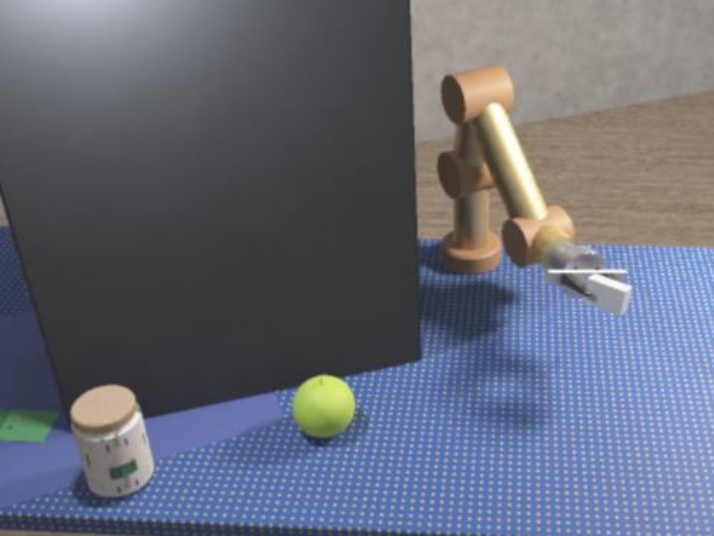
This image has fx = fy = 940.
The estimated depth of the jar seen at (x=111, y=441) from the camera is 110 centimetres.
The 3D distance between the jar seen at (x=111, y=441) and the card seen at (x=19, y=425) comes to 23 centimetres.
In camera coordinates, the block seen at (x=607, y=294) has a depth of 117 centimetres.
The estimated distance from the point at (x=133, y=434) to the block seen at (x=607, y=294) is 59 centimetres.
The card seen at (x=19, y=425) sits 127 centimetres from the camera.
